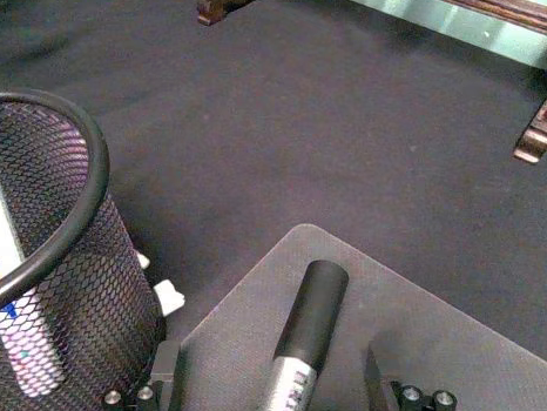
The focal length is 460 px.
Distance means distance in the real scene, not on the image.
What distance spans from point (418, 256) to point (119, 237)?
14.2 centimetres

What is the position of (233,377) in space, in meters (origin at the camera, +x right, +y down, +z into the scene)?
(-0.016, 0.068, 0.182)

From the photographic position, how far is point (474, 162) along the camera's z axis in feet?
0.870

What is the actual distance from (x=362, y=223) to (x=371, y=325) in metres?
0.056

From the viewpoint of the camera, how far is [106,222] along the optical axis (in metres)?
0.131

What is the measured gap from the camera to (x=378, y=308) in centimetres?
20.3

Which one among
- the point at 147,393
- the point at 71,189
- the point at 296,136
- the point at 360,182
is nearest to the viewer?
the point at 147,393

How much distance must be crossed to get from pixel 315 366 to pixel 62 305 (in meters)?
0.095

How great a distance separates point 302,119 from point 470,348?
16.1 cm

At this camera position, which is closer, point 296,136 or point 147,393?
point 147,393

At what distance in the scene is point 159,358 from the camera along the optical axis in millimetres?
160

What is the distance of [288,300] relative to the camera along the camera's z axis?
0.205 metres

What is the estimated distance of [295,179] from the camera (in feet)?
0.837

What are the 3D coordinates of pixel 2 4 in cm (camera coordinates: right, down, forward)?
(-23.2, -17.3, 38.4)

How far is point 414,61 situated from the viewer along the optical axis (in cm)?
33.3

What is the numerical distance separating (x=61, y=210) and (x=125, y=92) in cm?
14.5

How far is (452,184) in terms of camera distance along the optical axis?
253 mm

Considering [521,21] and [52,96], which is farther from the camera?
[521,21]

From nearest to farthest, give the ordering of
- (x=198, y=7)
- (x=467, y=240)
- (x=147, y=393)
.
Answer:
(x=147, y=393), (x=467, y=240), (x=198, y=7)

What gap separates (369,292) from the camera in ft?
0.682

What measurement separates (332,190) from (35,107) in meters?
0.153

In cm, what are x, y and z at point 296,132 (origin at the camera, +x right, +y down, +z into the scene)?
(1.4, -4.4, 28.1)

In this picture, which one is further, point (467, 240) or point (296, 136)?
point (296, 136)
